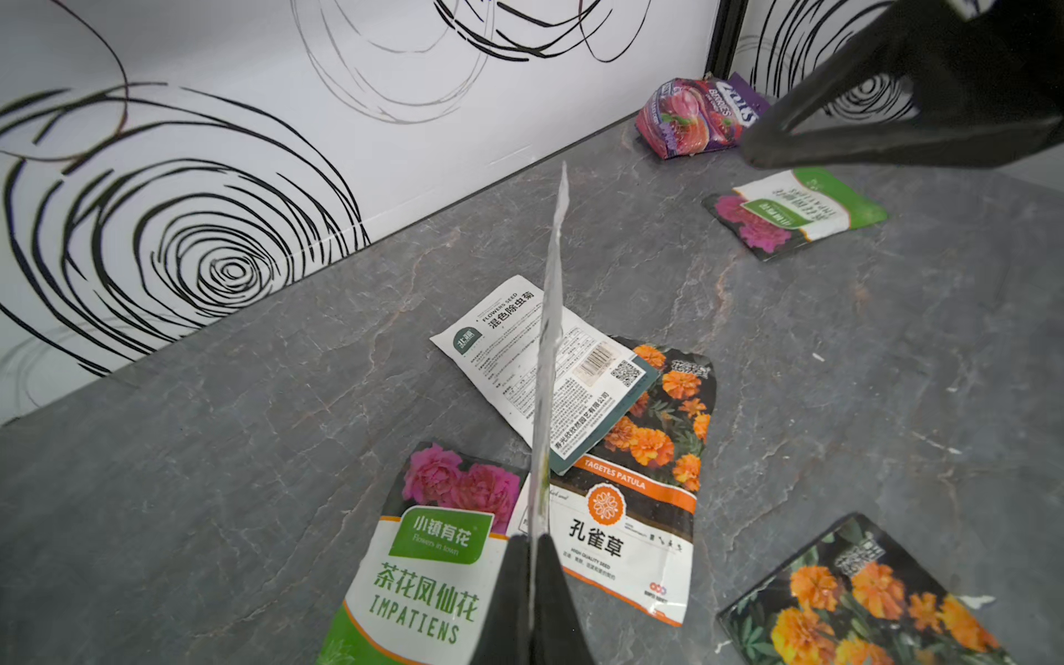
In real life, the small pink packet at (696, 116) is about 17.1 centimetres long.
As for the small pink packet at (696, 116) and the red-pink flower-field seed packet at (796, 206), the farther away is the small pink packet.
